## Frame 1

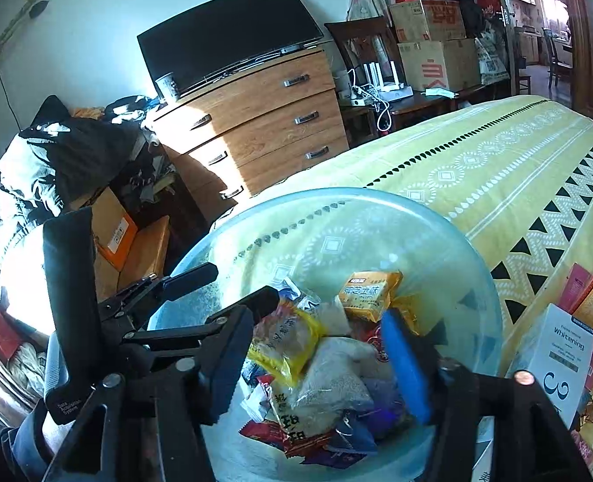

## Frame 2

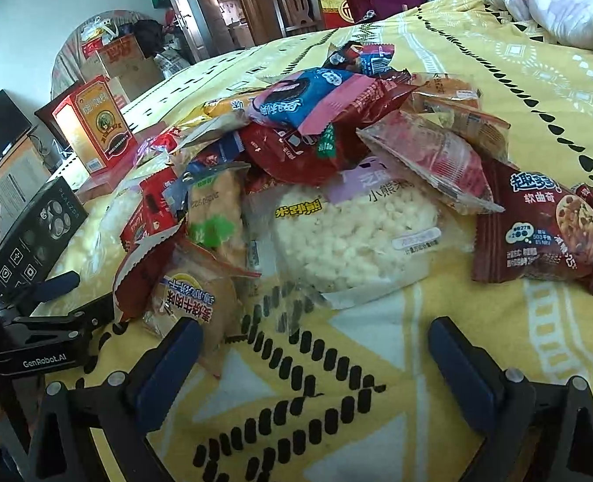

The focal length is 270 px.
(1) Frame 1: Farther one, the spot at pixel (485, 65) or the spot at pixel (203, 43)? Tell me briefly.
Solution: The spot at pixel (485, 65) is more distant.
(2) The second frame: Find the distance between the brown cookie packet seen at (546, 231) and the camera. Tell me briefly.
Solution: The depth is 7.6 centimetres.
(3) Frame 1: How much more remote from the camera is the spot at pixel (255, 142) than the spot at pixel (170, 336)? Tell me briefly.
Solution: 94.1 centimetres more distance.
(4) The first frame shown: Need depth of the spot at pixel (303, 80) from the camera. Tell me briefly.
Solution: That's 96.9 centimetres.
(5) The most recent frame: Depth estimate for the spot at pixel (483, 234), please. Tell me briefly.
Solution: Roughly 9.5 centimetres from the viewpoint.
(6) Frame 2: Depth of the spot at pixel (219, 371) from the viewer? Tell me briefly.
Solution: Depth: 10.1 centimetres.
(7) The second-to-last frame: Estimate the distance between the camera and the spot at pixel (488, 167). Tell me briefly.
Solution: I'd estimate 45.6 centimetres.
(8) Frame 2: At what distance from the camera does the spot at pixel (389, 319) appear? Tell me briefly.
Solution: 9.6 centimetres.
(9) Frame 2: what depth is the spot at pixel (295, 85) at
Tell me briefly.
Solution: Depth: 14.3 centimetres.
